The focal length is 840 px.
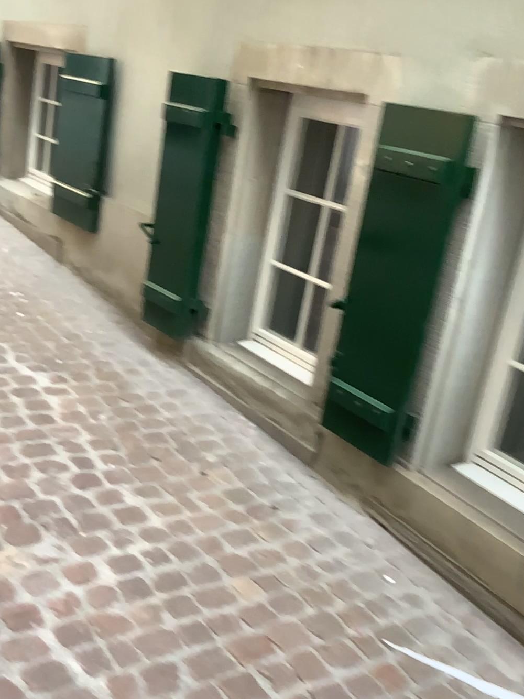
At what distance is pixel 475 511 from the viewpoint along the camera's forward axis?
2356 mm

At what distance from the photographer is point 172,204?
343cm

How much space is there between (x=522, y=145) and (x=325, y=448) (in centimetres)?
115

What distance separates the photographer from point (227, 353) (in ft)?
11.4

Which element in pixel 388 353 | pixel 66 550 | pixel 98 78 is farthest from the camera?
pixel 98 78

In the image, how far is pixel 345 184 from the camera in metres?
3.48

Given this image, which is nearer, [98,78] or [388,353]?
[388,353]

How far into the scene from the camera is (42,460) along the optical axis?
102 inches

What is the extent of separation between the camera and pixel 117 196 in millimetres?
4230

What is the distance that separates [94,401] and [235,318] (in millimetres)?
733

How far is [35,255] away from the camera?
464 centimetres

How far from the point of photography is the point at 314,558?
2379 mm

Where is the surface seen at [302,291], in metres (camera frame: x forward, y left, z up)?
(3.48, -0.17, 0.24)

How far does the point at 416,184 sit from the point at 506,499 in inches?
36.8

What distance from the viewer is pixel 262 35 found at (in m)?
3.19

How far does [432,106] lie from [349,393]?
2.97ft

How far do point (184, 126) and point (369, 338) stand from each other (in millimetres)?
1334

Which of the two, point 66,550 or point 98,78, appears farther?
point 98,78

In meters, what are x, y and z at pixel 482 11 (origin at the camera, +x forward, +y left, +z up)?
(2.31, -0.59, 0.91)

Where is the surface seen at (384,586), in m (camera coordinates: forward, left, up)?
(2.31, -0.34, -0.66)

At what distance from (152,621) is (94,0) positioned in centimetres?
348

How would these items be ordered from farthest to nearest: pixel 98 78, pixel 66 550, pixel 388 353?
pixel 98 78 → pixel 388 353 → pixel 66 550
